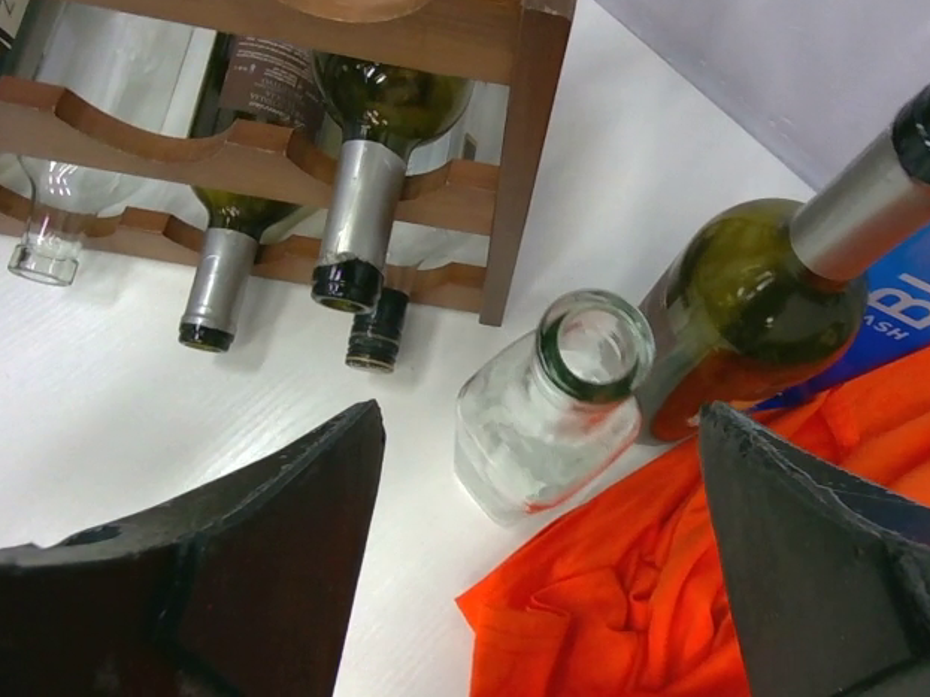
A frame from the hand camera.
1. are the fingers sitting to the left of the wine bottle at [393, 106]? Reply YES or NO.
NO
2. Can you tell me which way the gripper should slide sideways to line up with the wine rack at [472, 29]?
left
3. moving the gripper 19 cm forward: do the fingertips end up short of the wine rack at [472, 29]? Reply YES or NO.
NO
